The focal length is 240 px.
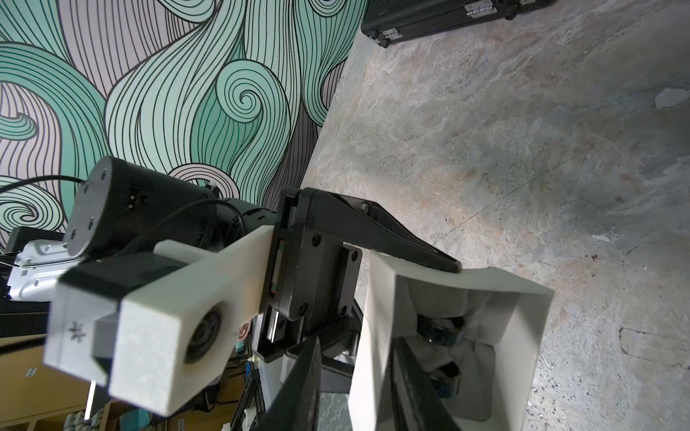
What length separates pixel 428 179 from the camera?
0.358 m

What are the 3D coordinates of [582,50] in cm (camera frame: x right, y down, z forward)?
(22.8, -15.0, 23.9)

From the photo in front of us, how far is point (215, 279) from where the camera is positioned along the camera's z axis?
87 millimetres

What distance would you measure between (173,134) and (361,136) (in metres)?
0.435

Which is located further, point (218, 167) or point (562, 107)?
point (218, 167)

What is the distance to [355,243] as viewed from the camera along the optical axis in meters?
0.125

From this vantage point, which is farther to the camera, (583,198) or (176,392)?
(583,198)

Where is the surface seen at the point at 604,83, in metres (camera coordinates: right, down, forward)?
(0.233, -0.111, 0.222)

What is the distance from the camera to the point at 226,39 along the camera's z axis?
1.694 feet

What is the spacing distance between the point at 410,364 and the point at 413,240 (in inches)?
2.22

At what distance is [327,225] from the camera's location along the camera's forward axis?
13.1 centimetres

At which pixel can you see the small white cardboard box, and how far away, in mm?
(381, 299), 102 mm

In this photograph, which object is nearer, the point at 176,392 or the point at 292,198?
the point at 176,392

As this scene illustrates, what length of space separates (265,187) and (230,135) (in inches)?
6.30

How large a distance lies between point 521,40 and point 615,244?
0.752 feet

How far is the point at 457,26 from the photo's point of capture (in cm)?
34.4

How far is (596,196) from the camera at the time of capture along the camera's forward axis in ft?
0.709

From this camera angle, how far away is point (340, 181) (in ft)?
1.756
